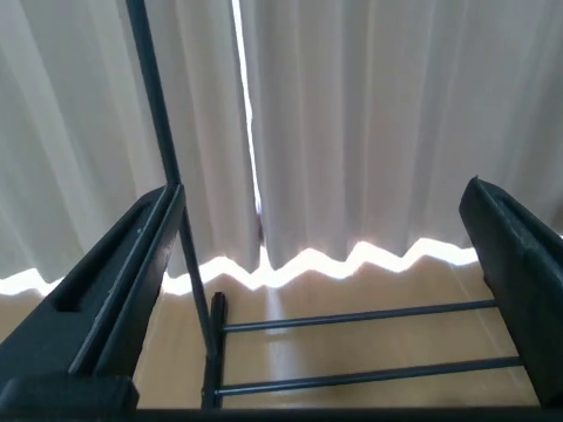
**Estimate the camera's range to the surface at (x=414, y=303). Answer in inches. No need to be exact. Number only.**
36

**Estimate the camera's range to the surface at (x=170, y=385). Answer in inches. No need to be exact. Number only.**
30

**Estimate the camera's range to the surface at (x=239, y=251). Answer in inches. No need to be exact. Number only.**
39

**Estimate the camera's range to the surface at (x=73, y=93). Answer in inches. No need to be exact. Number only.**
29

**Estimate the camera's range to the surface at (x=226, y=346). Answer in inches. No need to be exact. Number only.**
33

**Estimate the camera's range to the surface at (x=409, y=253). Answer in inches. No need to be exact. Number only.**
39

